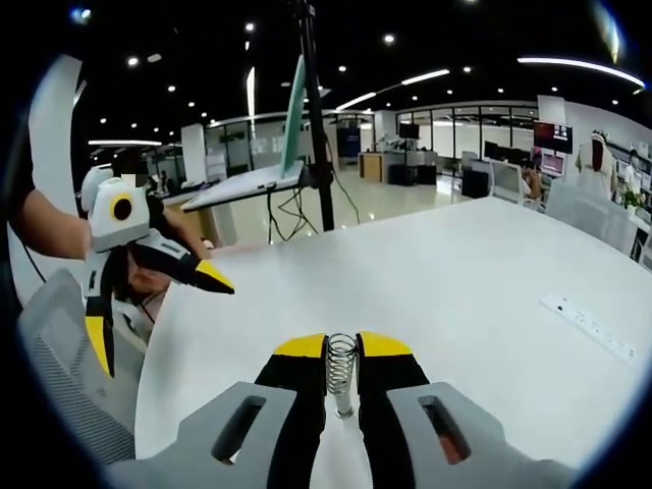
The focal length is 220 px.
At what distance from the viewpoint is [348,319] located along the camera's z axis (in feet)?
0.868

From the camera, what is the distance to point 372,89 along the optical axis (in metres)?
4.460

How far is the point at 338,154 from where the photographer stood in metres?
5.544

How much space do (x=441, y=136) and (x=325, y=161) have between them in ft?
19.749

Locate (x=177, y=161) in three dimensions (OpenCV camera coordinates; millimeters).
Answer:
(-4177, -2104, 4375)

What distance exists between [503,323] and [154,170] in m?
6.628

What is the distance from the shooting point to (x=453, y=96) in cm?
417.0

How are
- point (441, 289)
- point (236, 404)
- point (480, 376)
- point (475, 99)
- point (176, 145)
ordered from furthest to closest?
point (176, 145) > point (475, 99) > point (441, 289) > point (480, 376) > point (236, 404)

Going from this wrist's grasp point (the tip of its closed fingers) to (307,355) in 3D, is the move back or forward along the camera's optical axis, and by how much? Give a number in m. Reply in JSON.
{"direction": "back", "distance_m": 0.041}

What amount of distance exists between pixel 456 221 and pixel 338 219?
2452 mm

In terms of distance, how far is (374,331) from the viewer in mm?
241

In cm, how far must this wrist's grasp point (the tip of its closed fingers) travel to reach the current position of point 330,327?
13.7

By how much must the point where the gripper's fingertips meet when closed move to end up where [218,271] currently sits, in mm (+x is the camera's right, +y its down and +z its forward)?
(-126, -29, 78)

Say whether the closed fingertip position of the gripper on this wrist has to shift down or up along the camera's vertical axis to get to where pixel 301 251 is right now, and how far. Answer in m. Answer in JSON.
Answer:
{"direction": "up", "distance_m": 0.039}

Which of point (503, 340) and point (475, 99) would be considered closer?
point (503, 340)

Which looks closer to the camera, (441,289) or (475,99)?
(441,289)

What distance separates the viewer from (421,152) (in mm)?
4734

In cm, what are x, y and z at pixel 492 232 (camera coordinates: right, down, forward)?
(42.2, -2.0, 46.5)

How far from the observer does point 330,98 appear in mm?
4975

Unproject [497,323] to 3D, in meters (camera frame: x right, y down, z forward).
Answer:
(0.216, 0.110, 0.210)

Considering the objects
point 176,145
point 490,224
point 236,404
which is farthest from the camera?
point 176,145

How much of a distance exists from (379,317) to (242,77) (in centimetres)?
487.6

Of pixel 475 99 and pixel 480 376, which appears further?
pixel 475 99

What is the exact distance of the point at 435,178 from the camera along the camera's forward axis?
466.9 cm

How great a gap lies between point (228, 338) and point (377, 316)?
0.647 feet

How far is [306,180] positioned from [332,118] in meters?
5.713

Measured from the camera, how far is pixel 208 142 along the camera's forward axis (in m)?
4.659
